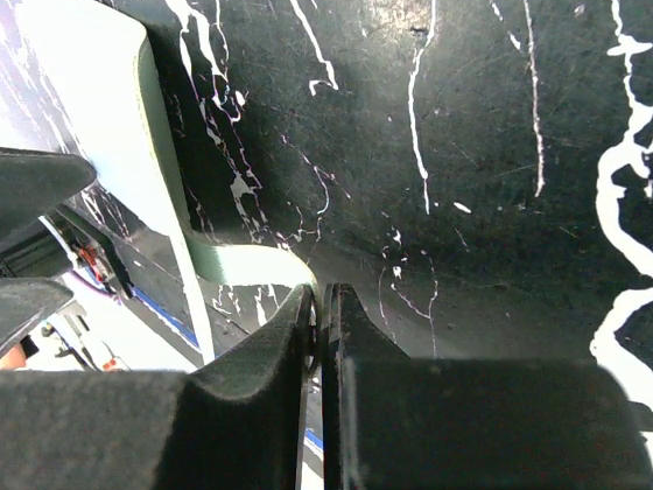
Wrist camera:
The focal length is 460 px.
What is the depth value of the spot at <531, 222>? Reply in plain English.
Relative to the camera, the spot at <531, 222> sits at a depth of 9.6 centimetres.

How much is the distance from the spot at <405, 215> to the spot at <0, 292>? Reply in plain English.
The direct distance between the spot at <405, 215> and the spot at <0, 292> works out to 14.6 centimetres.

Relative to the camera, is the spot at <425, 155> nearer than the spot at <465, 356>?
yes

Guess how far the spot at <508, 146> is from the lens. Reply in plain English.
Relative to the camera, the spot at <508, 146> sits at a depth of 9.0 centimetres.

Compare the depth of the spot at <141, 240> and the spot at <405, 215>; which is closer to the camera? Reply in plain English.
In the depth comparison of the spot at <141, 240> and the spot at <405, 215>, the closer one is the spot at <405, 215>.

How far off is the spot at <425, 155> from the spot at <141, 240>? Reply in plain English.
The vector from the spot at <141, 240> to the spot at <425, 155> has a length of 25.4 centimetres.

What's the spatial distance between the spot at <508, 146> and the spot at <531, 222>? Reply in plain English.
Measured point to point, the spot at <508, 146> and the spot at <531, 222> are 1.8 centimetres apart.

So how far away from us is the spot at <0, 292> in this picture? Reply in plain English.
From the lens, the spot at <0, 292> is about 16.6 centimetres away.

